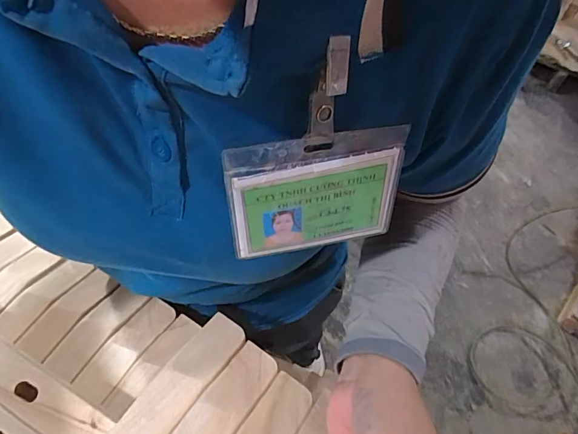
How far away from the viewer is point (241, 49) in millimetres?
168

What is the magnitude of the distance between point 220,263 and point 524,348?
1.335 metres

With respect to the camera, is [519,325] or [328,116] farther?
[519,325]

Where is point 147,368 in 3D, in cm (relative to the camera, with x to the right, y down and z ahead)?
(-12.6, 13.5, 36.3)

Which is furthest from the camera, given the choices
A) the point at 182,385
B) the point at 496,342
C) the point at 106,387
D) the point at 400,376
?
the point at 496,342

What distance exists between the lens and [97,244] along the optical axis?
0.250 metres

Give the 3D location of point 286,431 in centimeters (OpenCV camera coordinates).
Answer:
(-0.2, 14.5, 27.4)

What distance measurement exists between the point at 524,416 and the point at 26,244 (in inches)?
52.33

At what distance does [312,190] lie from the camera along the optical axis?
228 millimetres

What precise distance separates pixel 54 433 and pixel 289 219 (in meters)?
0.245

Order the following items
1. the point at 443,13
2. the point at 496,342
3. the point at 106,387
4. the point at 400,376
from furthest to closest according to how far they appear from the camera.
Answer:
the point at 496,342 > the point at 106,387 > the point at 400,376 > the point at 443,13

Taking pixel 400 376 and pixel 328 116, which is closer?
pixel 328 116

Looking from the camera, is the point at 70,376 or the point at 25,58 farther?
the point at 70,376

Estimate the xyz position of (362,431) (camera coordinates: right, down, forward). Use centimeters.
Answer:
(4.0, 11.7, 22.3)

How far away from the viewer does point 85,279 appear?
1.340ft

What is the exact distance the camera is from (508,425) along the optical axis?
1.157 m

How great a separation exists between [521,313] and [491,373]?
0.222 meters

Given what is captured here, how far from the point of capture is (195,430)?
0.270m

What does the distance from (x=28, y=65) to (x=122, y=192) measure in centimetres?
7.6

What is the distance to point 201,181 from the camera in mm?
233

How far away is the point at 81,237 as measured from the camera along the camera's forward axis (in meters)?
0.245

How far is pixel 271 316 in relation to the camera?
0.470 metres

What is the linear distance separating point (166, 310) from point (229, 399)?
0.491 feet
